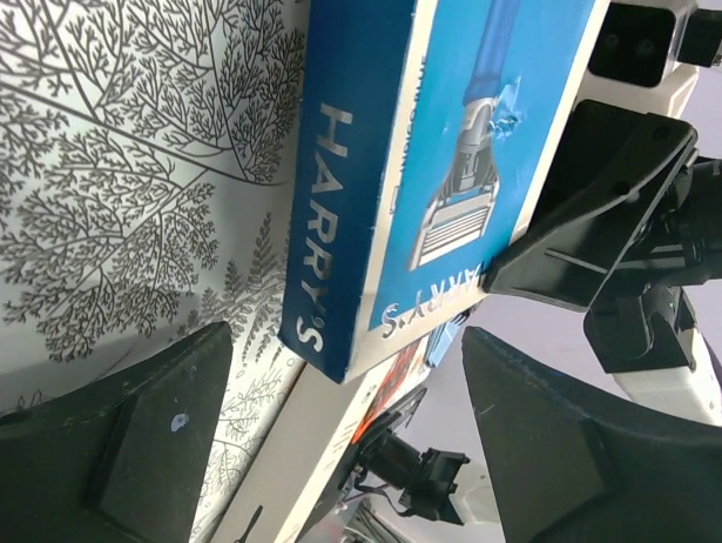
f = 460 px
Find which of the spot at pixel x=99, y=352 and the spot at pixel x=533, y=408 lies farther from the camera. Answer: The spot at pixel x=99, y=352.
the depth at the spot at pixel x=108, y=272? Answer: Approximately 110 mm.
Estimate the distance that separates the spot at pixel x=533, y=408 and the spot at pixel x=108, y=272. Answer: Approximately 101 mm.
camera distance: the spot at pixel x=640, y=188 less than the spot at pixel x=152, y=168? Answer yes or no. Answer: No.
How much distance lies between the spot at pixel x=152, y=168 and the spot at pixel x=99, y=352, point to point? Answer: Approximately 51 mm.
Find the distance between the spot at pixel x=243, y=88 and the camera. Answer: Approximately 121 mm.
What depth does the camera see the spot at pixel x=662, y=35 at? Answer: Approximately 225 mm.
